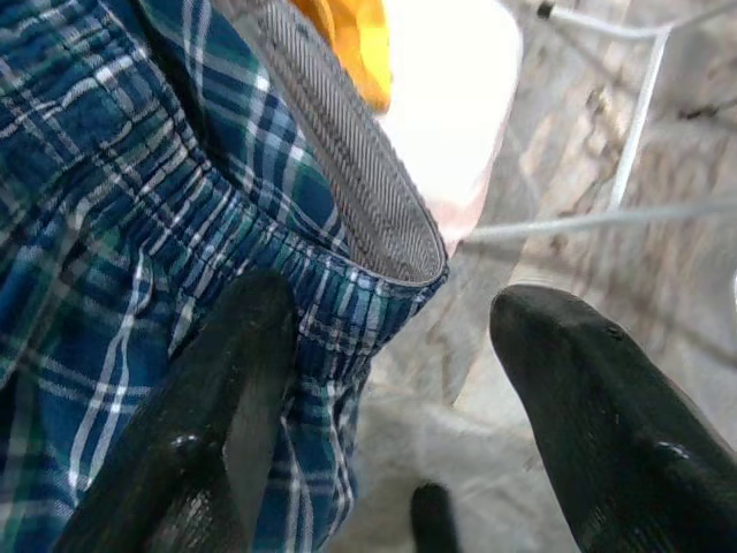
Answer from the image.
which farther the spot at pixel (320,115) vs the spot at pixel (472,411): the spot at pixel (472,411)
which farther the spot at pixel (154,281) vs the spot at pixel (589,82): the spot at pixel (589,82)
which farther the spot at pixel (613,334) vs the spot at pixel (274,486): the spot at pixel (274,486)
sensor-to-spot at pixel (81,86) distance: 9 centimeters
distance between the spot at pixel (154,281) and the spot at pixel (320,115): 5 centimeters
